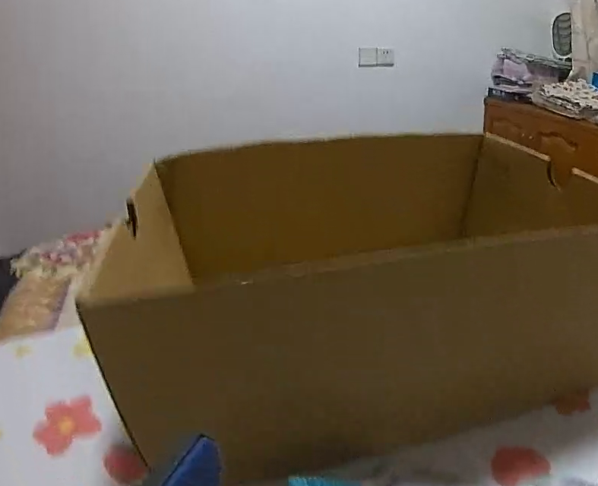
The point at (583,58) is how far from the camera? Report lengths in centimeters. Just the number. 170.9
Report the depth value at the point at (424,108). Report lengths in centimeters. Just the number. 217.3
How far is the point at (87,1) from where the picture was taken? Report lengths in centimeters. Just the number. 166.7
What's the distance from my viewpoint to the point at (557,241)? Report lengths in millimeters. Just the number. 189
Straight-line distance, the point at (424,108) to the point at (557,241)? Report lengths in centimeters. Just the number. 214.5
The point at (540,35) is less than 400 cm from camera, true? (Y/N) Y
